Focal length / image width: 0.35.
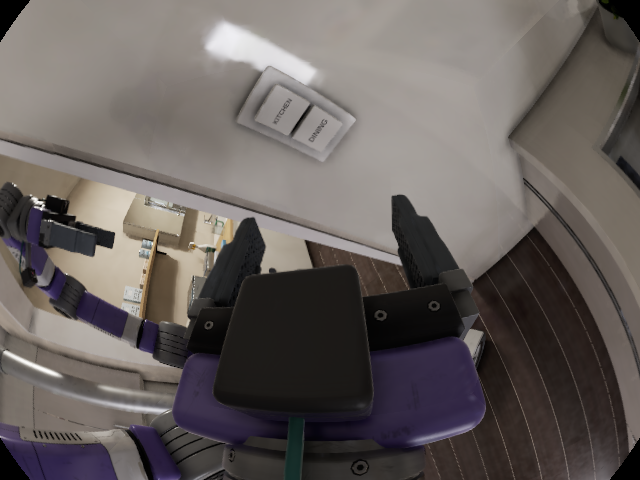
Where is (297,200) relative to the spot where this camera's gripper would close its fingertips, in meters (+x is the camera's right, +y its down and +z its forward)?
(-0.035, -0.044, 0.160)

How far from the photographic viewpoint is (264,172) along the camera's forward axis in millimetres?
269

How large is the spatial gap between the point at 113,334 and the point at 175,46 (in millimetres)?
583

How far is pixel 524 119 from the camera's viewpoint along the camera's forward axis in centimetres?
27.9

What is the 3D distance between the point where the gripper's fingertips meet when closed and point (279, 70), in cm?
16.1

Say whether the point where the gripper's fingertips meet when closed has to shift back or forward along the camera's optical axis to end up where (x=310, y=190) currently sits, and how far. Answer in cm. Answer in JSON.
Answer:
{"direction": "forward", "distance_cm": 15.3}

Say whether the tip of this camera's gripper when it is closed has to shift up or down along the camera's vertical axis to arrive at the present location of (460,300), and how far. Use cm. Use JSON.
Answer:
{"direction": "down", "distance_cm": 3.5}

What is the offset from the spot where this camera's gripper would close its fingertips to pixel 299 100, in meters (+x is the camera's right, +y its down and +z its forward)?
(-0.024, -0.127, 0.040)

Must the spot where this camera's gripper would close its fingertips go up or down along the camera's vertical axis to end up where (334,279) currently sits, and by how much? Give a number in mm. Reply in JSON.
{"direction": "down", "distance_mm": 22}

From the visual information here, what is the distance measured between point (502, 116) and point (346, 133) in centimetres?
31.7

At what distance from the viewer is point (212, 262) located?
5.753 ft

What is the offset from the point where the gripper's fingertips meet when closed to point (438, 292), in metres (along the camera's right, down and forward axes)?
(0.037, 0.030, -0.090)

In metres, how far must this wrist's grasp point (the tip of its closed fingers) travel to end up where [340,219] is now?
0.218

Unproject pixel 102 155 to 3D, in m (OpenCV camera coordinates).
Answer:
(-0.260, -0.101, 0.168)

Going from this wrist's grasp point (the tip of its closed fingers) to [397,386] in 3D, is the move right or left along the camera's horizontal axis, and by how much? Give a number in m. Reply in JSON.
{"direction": "right", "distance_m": 0.017}

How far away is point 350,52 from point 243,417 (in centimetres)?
28.5

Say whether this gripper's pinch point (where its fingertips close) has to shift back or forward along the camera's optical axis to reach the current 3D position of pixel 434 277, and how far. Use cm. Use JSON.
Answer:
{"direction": "back", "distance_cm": 7.3}

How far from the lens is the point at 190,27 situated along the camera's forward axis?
117mm

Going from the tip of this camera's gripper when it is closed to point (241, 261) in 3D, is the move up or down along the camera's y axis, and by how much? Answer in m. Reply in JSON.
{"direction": "down", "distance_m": 0.024}

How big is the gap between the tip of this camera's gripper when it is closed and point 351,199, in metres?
0.199
